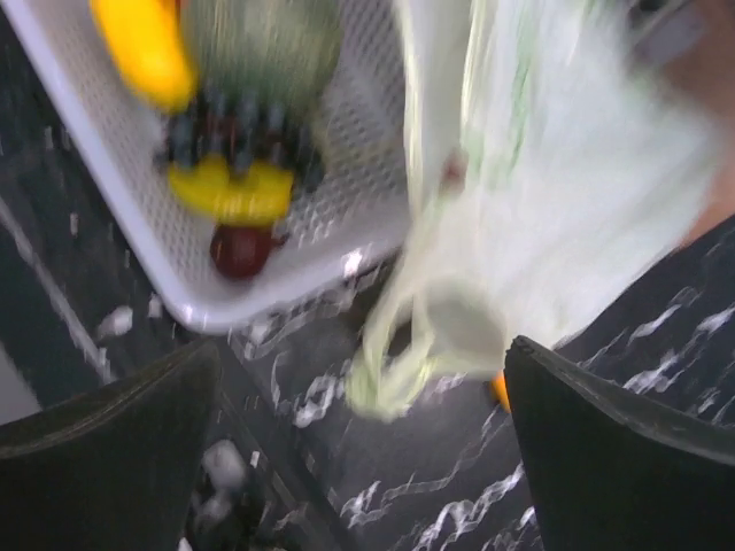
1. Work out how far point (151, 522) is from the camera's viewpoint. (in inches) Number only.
3.9
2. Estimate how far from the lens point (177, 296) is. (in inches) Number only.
12.3
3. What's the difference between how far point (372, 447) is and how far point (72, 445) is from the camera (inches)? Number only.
13.8
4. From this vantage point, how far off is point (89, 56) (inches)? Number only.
14.9
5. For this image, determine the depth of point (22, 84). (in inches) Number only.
16.5
